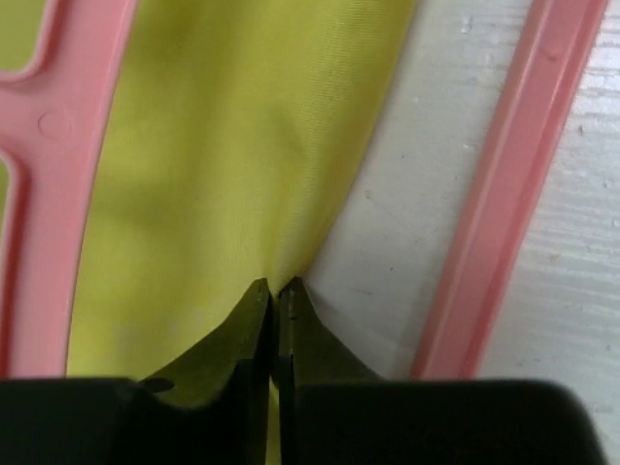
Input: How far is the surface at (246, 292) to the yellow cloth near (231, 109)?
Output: 5.4 centimetres.
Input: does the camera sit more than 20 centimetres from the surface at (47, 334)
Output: No.
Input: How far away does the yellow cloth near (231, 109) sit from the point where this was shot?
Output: 14.4 centimetres.
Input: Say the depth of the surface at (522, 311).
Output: 12.8 centimetres.
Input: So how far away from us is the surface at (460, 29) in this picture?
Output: 13.2 centimetres.
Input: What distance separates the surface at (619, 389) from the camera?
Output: 12.0 centimetres.
